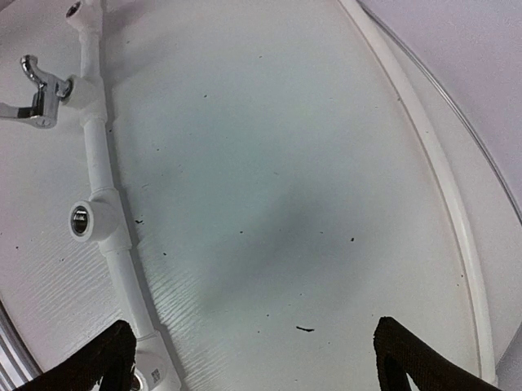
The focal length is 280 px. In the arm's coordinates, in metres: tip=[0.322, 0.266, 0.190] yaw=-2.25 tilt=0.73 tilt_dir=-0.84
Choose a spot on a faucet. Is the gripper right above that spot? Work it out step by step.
Faucet: pixel (55, 90)
Where the gripper would land: (230, 292)
Error right in the image ≈ -0.201 m
Error up in the image ≈ 0.198 m
Image right, in the arm's axes = (cos(yaw), sin(yaw)) = (cos(-2.25), sin(-2.25)) = (-0.628, -0.778)
Image up, in the arm's axes = (-sin(yaw), cos(yaw)) = (0.778, -0.628)
Move = error right * image right + error up * image up = -0.201 * (-0.628, -0.778) + 0.198 * (0.778, -0.628) = (0.280, 0.032) m
New position = tip + move = (0.322, 0.266) + (0.280, 0.032) = (0.602, 0.298) m
Length of the move = sqrt(0.280^2 + 0.032^2) = 0.282 m
Lined up (within 0.02 m)? 0.282 >= 0.02, so no
